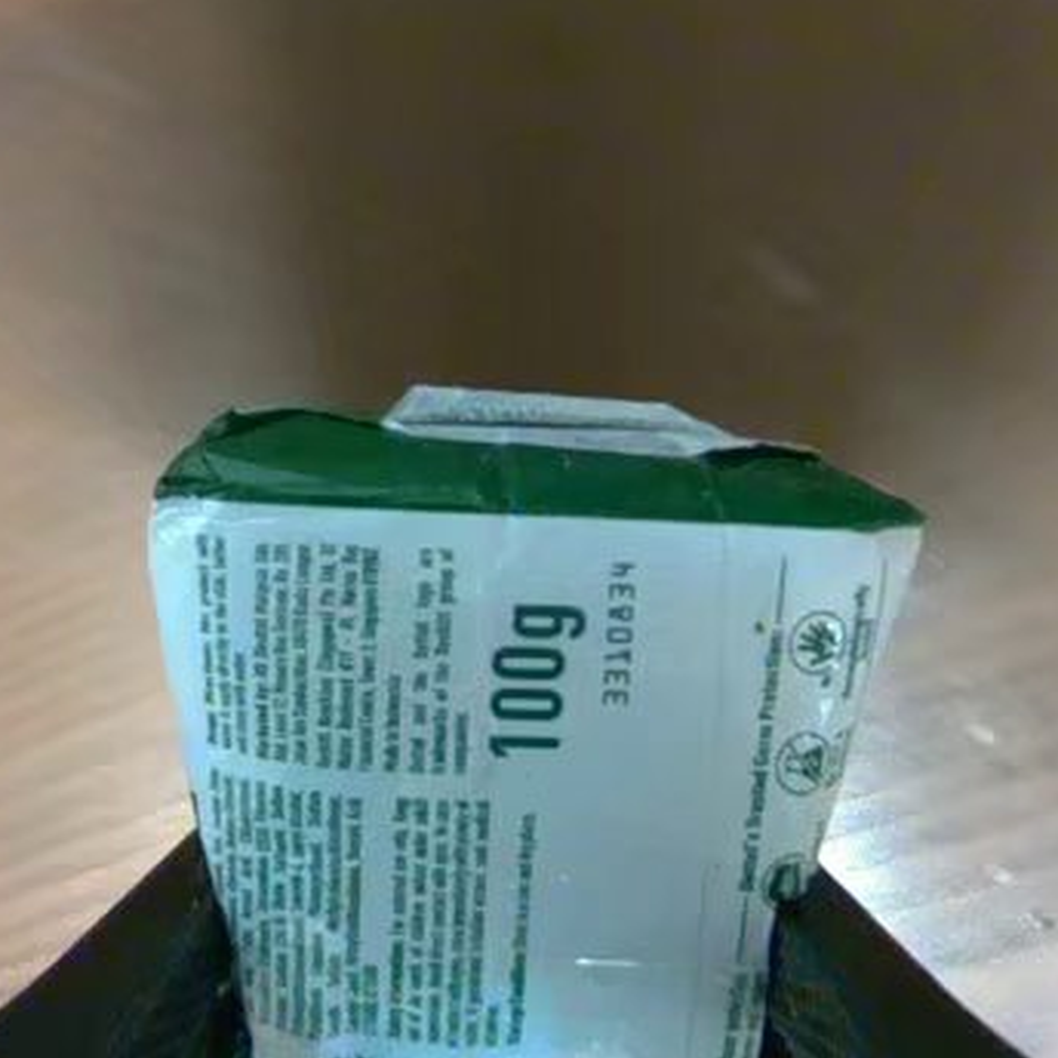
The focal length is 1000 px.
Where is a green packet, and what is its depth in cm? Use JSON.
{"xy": [533, 598], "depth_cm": 6.7}
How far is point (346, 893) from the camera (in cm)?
7.3
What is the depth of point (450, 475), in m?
0.068
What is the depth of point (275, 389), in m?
0.125
